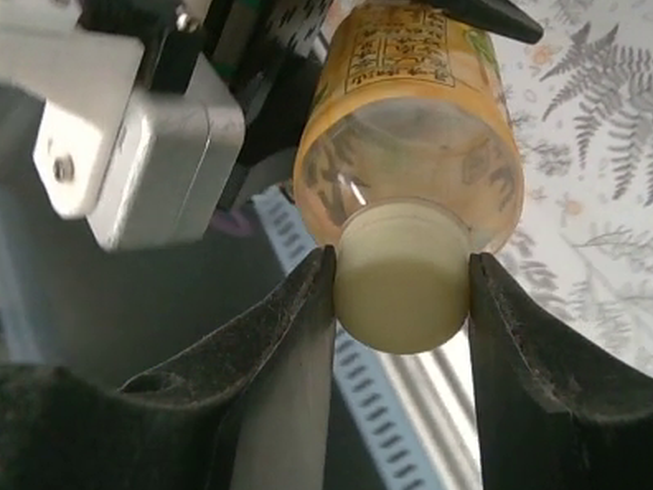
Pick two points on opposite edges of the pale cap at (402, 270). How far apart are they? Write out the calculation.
True size ≈ 3.3 cm
Opposite edges: (400, 354), (405, 202)
Apparent size = √((405 - 400)² + (354 - 202)²) = 152 px
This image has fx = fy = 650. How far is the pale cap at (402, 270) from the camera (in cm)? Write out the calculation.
Distance from the camera = focal length × true size / apparent size = 650 × 3.3 / 152 = 14.1 cm
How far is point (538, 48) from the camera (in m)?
0.45
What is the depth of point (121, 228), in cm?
15.1
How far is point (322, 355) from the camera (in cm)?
11.7
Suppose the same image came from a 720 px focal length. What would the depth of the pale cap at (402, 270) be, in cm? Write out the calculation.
Distance from the camera = focal length × true size / apparent size = 720 × 3.3 / 152 = 15.6 cm
